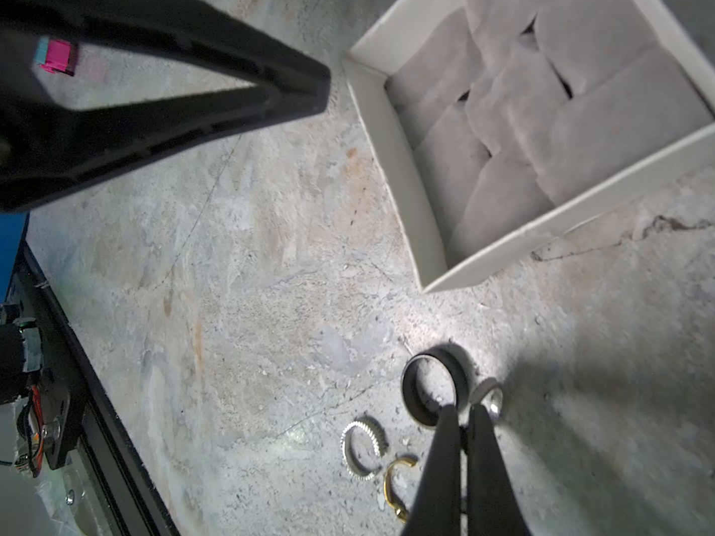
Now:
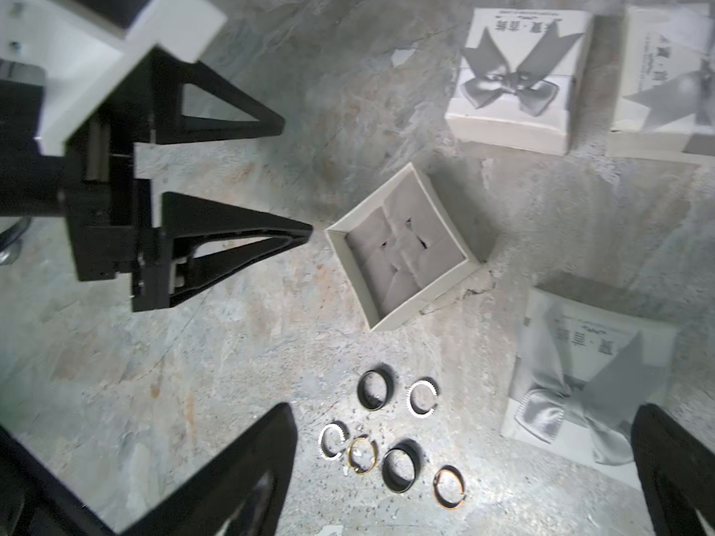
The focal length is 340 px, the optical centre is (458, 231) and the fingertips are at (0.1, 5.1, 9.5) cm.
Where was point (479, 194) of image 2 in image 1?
out of view
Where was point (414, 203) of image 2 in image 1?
out of view
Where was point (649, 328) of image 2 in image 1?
out of view
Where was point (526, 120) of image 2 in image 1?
out of view
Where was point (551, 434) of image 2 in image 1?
out of view
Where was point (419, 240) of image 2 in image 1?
[556, 75]
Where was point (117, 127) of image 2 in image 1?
out of view
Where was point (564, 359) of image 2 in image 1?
out of view
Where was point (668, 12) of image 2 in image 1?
out of view
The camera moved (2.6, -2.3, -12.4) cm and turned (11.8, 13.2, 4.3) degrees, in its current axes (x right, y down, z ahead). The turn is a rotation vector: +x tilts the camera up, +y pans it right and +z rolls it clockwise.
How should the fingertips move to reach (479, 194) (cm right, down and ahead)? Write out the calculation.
Same point in image 1: out of view, so can't triangulate
Depth by eye ≈ 23.7 cm
Right of the camera ≈ 1.5 cm
Down from the camera ≈ -2.4 cm
From the fingertips = (right, down, depth) − fingertips = (1.5, -2.4, 23.7) − (0.1, 5.1, 9.5) = (1.4, -7.5, 14.2) cm
Between the fingers? no
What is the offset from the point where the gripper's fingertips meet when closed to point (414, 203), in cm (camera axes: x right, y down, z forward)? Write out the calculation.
Same point in image 1: out of view, so can't triangulate
Depth by eye ≈ 22.3 cm
Right of the camera = (x − centre x) × depth ÷ focal length = (414 − 458) × 22.3 ÷ 340 = -2.9 cm
Down from the camera = (y − centre y) × depth ÷ focal length = (203 − 231) × 22.3 ÷ 340 = -1.8 cm
From the fingertips = (right, down, depth) − fingertips = (-2.9, -1.8, 22.3) − (0.1, 5.1, 9.5) = (-3.0, -6.9, 12.8) cm
Between the fingers? no
